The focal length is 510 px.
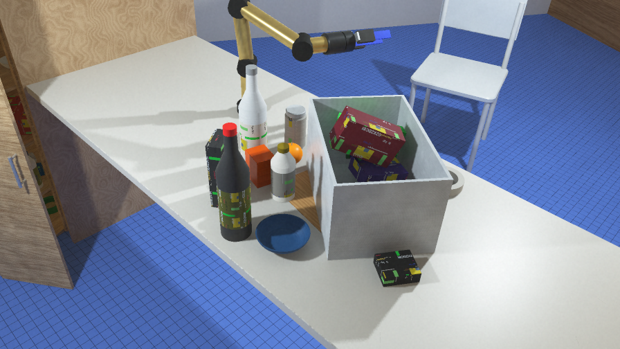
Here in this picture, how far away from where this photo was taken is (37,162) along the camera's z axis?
2308 mm

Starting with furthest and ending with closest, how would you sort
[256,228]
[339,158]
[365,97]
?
1. [339,158]
2. [365,97]
3. [256,228]

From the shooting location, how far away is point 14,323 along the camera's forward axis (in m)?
1.923

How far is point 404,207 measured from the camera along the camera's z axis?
1.127 metres

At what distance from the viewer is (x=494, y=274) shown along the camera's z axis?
1.181 meters

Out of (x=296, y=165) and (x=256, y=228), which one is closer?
(x=256, y=228)

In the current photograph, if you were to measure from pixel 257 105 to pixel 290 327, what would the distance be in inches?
38.45

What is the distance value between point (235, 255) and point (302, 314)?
0.746 feet

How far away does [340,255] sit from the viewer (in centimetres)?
119.1

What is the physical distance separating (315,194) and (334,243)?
0.211 metres

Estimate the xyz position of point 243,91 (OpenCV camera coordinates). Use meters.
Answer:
(-0.216, -0.270, 1.661)

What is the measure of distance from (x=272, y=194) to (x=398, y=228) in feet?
1.186

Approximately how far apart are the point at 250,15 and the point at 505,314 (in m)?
1.031

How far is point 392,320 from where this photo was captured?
1066 mm

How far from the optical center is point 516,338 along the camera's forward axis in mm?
1042

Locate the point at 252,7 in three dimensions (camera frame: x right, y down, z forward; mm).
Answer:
(-165, -482, 1481)

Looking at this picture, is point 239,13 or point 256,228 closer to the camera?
point 256,228

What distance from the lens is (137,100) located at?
176.0 centimetres

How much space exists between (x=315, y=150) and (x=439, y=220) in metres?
0.347

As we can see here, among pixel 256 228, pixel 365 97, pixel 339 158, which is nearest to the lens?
pixel 256 228

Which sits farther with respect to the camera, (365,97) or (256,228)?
(365,97)

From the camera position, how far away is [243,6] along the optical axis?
1.482 metres

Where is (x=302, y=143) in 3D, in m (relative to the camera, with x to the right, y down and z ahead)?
(-0.024, -0.093, 1.543)
